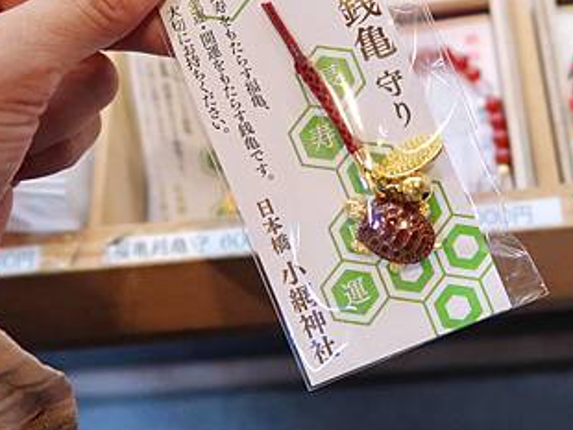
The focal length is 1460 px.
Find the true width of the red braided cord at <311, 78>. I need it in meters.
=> 0.004 m.
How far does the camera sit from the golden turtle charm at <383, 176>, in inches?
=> 14.6 in.
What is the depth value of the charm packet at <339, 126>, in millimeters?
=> 371 mm.
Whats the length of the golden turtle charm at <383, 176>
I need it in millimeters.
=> 75 mm.
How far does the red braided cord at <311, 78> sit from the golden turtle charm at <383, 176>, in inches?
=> 1.2 in.
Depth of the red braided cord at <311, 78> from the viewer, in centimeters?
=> 37.1 cm.
